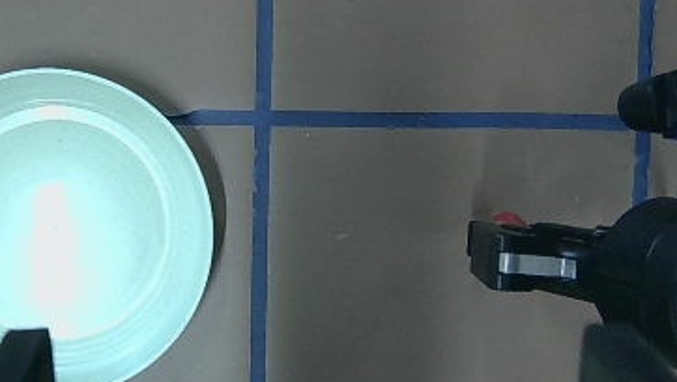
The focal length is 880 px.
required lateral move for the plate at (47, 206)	left
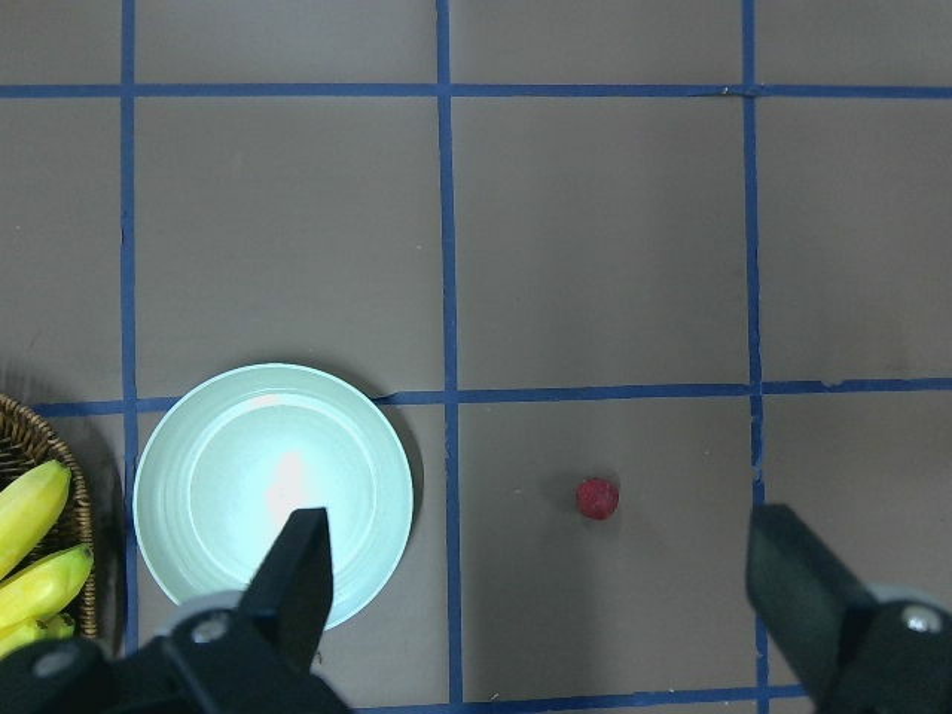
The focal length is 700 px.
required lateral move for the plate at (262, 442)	left
